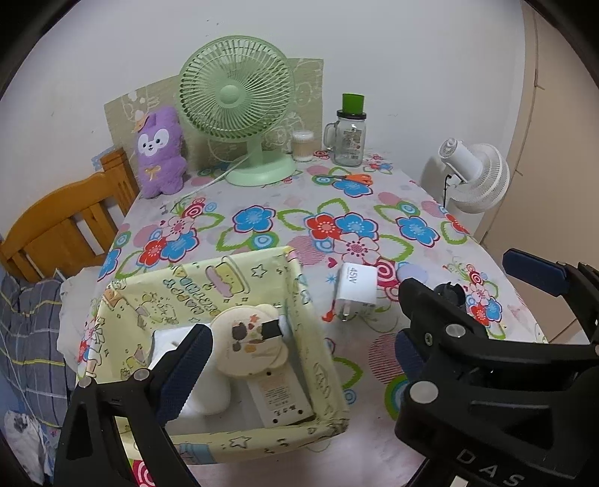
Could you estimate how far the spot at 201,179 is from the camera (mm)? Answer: 517mm
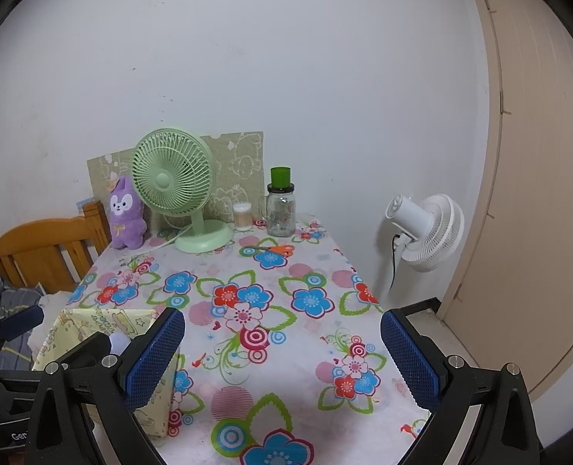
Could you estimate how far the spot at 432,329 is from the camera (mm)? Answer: 1141mm
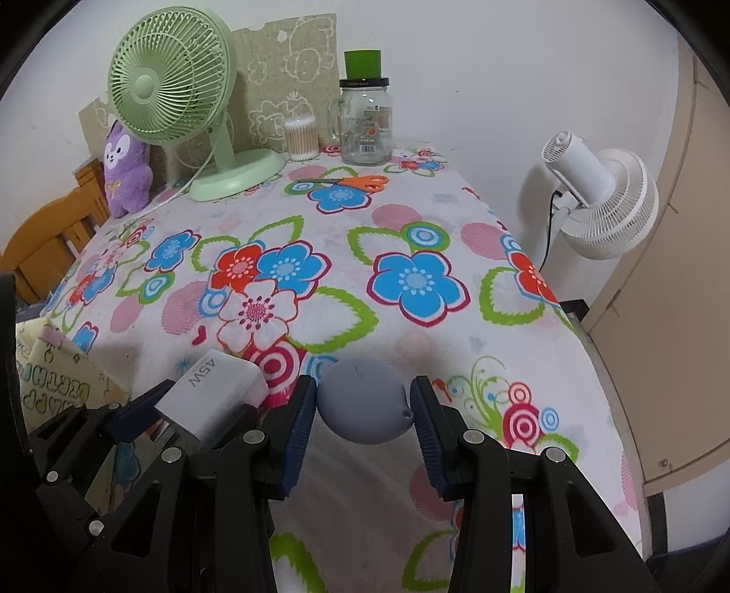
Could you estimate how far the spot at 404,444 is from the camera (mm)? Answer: 143mm
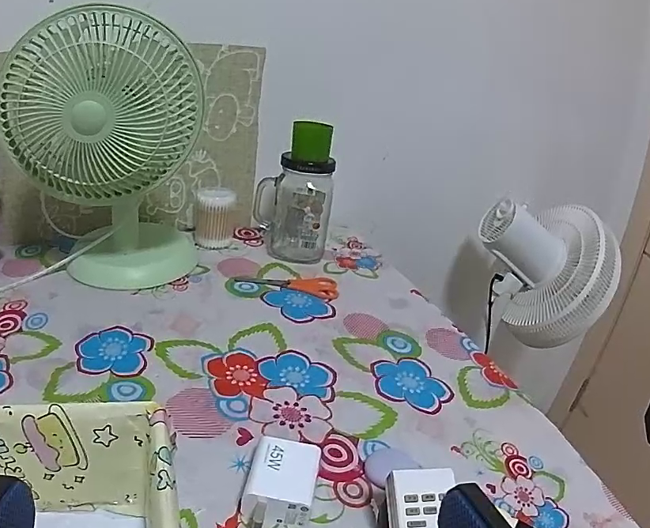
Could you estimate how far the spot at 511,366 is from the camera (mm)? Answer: 1278mm
